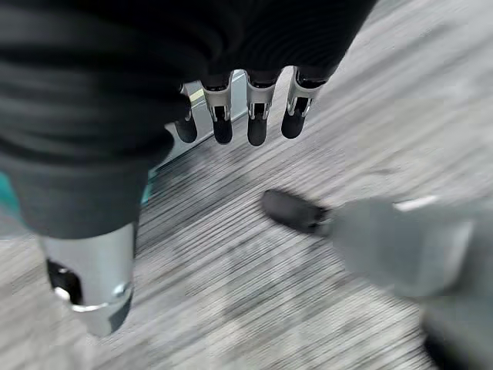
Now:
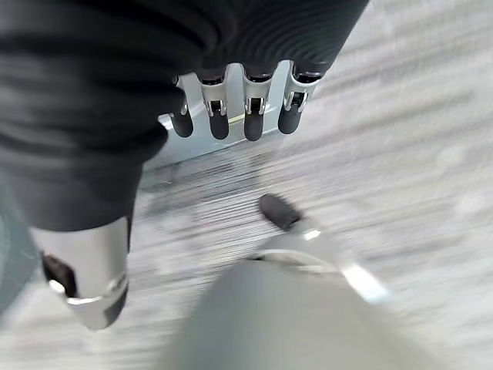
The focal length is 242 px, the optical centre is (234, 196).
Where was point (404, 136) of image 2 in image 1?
[395, 68]
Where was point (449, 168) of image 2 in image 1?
[460, 85]
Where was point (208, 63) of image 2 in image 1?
on the gripper
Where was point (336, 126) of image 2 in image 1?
hidden
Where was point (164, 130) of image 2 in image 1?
on the gripper
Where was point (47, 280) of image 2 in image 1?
on the gripper
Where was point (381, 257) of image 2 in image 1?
hidden
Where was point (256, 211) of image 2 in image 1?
[261, 222]
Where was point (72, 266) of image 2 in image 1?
on the gripper
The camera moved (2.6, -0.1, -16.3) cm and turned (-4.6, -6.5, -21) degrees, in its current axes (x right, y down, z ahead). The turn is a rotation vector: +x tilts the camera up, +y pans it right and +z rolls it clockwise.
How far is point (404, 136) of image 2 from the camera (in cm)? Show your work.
In image 1: (395, 68)
Lens distortion: small
Corrected for the turn = (395, 68) rotated by (4.6, 6.5, 21) degrees = (491, 110)
Shift in x = 491 - 404 = 87 px
Pixels from centre = 491 - 234 = 257 px
Depth = (focal length * move right - pixels from centre * move ahead) / shift = (242 * 2.6 - 257 * (-16.3)) / 87 = (629.2 - (-4189.1)) / 87 = 4818.3 / 87 = 55.4 cm
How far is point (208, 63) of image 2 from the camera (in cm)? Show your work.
In image 1: it moves with the camera, so can't triangulate
Depth by eye ~ 6.9 cm
